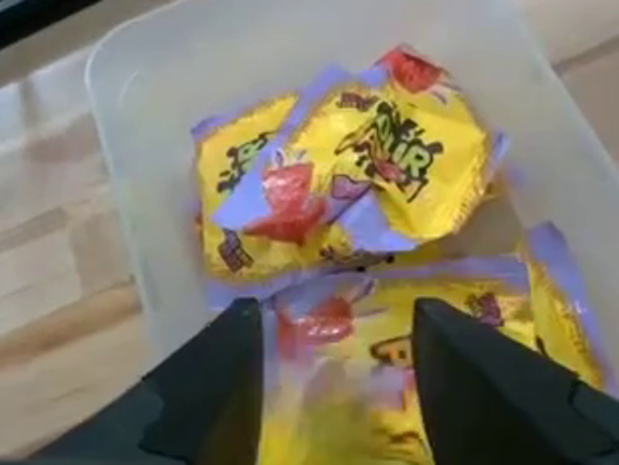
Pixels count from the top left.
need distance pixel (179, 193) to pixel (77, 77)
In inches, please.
3.3in
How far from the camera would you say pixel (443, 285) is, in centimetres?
18.8cm
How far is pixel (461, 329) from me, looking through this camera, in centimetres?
9.3cm
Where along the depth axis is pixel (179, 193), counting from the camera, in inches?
10.2in
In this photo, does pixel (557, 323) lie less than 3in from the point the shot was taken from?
No
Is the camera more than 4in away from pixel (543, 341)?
Yes
